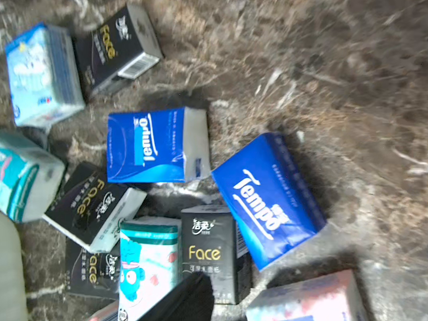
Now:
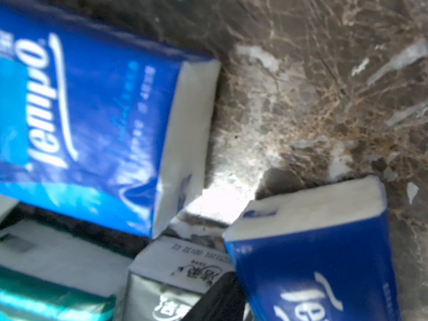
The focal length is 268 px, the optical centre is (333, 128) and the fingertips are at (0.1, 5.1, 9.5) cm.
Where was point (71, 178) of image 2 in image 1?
[156, 163]
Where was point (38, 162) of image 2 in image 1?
[146, 161]
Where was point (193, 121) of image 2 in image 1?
[196, 133]
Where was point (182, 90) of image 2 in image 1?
[186, 117]
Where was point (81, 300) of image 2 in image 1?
[164, 228]
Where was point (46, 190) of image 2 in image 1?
[148, 172]
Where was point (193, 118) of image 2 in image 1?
[196, 131]
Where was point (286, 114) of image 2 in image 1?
[236, 122]
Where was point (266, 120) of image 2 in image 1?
[229, 128]
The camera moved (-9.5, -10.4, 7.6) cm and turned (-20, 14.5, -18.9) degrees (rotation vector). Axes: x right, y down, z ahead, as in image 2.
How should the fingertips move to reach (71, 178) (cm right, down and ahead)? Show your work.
In image 1: (156, 163)
Lens distortion: small
Without the rotation = (156, 163) rotated by (20, -14.5, 18.9) degrees = (35, -27)
Shift in y = -27 - 178 = -205 px
Pixels from centre = -27 - 128 = -155 px
Depth = (focal length * move down - pixels from centre * move ahead) / shift = (268 * (-10.4) - (-155) * 7.6) / (-205) = (-2787.2 - (-1178)) / (-205) = -1609.2 / (-205) = 7.8 cm
Right of the camera = (x - centre x) * depth / focal length = (71 - 333) * 7.8 / 268 = -7.6 cm
Down from the camera = (y - centre y) * depth / focal length = (178 - 128) * 7.8 / 268 = 1.5 cm
From the fingertips = (right, down, depth) - fingertips = (-7.6, 1.5, 7.8) - (0.1, 5.1, 9.5) = (-7.7, -3.6, -1.7) cm
Is that point where the fingertips would close? no
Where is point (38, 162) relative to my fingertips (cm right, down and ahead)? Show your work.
In image 1: (146, 161)
Lens distortion: small
Without the rotation = (146, 161) rotated by (20, -14.5, 18.9) degrees = (18, -36)
Shift in y = -36 - 162 = -198 px
Pixels from centre = -36 - 128 = -164 px
Depth = (focal length * move down - pixels from centre * move ahead) / shift = (268 * (-10.4) - (-164) * 7.6) / (-198) = (-2787.2 - (-1246.4)) / (-198) = -1540.8 / (-198) = 7.8 cm
Right of the camera = (x - centre x) * depth / focal length = (38 - 333) * 7.8 / 268 = -8.6 cm
Down from the camera = (y - centre y) * depth / focal length = (162 - 128) * 7.8 / 268 = 1.0 cm
From the fingertips = (right, down, depth) - fingertips = (-8.6, 1.0, 7.8) - (0.1, 5.1, 9.5) = (-8.7, -4.1, -1.7) cm
Is that point where the fingertips would close? no
